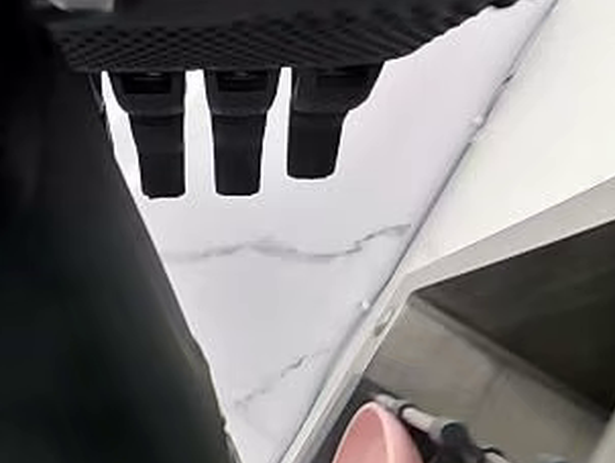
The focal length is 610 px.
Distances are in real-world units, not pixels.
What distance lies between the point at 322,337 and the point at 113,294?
572 millimetres

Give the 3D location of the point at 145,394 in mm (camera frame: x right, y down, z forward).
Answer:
(-16, 17, 60)

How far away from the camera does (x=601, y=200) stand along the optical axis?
0.742 ft

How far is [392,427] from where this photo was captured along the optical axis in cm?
31.9

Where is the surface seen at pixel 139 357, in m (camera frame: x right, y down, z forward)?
(-0.017, 0.013, 0.059)

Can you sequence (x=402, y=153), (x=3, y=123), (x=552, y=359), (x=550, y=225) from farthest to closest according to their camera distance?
(x=402, y=153), (x=552, y=359), (x=550, y=225), (x=3, y=123)

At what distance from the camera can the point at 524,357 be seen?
44.7 cm

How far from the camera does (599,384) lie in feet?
1.31

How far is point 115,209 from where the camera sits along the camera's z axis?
5.7 centimetres

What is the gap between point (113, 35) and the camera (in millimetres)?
62

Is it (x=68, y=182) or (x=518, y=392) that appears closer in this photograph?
(x=68, y=182)

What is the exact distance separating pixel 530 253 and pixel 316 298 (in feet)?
1.20

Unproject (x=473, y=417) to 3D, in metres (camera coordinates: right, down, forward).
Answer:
(0.114, 0.130, 0.455)

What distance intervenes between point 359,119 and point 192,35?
0.61m

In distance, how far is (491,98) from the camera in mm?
676

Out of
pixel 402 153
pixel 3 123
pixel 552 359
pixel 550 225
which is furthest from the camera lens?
pixel 402 153

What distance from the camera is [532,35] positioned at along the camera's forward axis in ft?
2.27

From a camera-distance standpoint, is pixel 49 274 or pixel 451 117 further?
pixel 451 117

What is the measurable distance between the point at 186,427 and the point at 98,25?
0.140 ft

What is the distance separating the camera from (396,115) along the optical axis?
2.191ft

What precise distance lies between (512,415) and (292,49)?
43.4cm

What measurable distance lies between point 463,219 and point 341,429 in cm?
21.6
